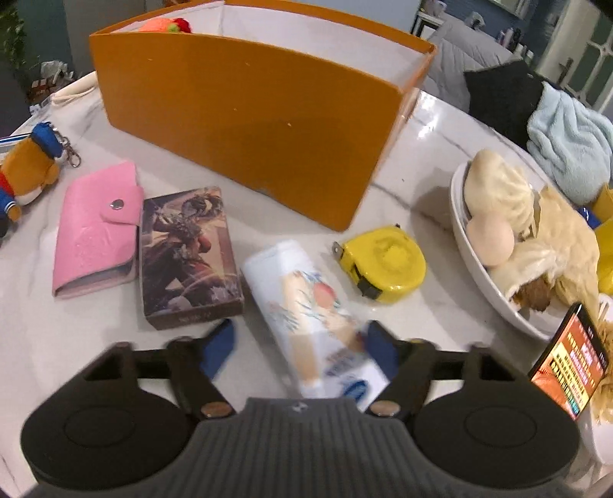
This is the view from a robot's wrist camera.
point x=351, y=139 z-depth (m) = 0.145
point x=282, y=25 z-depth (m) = 0.275
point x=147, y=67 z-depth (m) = 0.161
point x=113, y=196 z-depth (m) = 0.173
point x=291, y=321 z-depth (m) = 0.132
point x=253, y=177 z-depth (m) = 0.207
